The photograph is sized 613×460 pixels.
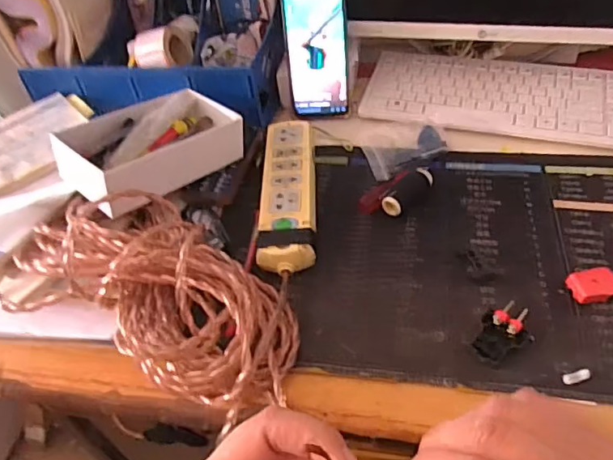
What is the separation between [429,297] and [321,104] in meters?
0.31

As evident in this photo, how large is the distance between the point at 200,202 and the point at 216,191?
0.068 feet

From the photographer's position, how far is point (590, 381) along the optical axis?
1.318 ft

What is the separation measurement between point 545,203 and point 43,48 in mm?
613

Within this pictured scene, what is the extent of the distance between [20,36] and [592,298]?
690 mm

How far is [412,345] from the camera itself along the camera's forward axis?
0.44 meters

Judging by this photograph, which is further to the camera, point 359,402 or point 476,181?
point 476,181

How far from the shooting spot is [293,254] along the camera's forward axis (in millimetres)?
485

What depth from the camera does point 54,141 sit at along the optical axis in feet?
1.74

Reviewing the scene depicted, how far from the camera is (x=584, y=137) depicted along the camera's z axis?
57.3cm

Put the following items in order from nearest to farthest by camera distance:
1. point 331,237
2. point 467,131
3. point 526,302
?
point 526,302 → point 331,237 → point 467,131

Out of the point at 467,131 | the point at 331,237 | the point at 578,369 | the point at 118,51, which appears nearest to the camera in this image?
the point at 578,369

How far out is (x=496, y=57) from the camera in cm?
66.8

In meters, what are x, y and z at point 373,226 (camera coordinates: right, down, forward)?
(0.070, -0.004, 0.530)

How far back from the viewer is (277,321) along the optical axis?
1.478 feet

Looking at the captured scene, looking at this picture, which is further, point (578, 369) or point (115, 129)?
point (115, 129)

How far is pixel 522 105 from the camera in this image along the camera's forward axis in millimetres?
611

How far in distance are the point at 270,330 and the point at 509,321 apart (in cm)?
19.8

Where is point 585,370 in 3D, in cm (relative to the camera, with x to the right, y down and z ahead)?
(21.9, 11.0, 40.5)

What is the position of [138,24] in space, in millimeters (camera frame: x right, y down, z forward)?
(-229, -283, 710)

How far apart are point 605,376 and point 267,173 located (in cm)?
36.4

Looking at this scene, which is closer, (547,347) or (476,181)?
(547,347)

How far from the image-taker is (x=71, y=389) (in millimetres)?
461
